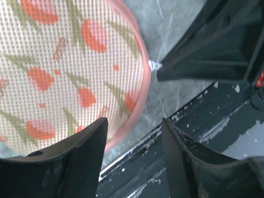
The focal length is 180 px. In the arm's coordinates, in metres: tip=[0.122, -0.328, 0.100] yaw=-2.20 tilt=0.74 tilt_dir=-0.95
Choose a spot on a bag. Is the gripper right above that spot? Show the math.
Bag: pixel (49, 70)
Spot straight below the gripper: (125, 110)
Error right in the image ≈ -0.069 m
Error up in the image ≈ 0.041 m
Image right, in the arm's axes = (cos(yaw), sin(yaw)) = (cos(-2.20), sin(-2.20)) = (-0.589, -0.808)
Image up, in the arm's axes = (-sin(yaw), cos(yaw)) = (0.808, -0.589)
Move = error right · image right + error up · image up = -0.069 · (-0.589, -0.808) + 0.041 · (0.808, -0.589) = (0.074, 0.032) m
Goal = tip + move = (0.122, -0.328) + (0.074, 0.032) = (0.196, -0.296) m
Length of the move = √(0.074² + 0.032²) = 0.081 m
Lined up (within 0.02 m)? 0.081 ≥ 0.02, so no
